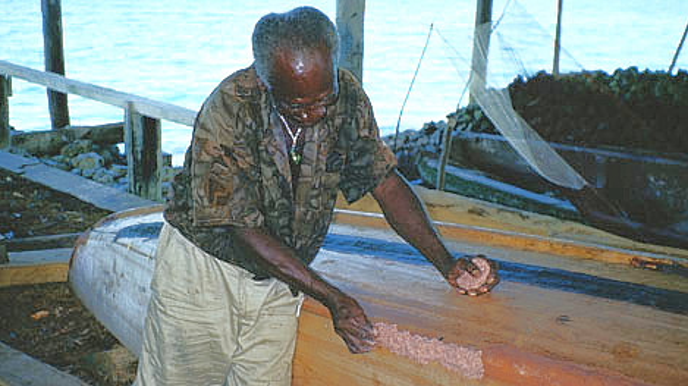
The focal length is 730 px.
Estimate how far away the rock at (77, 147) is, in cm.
892.2
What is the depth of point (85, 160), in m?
8.484
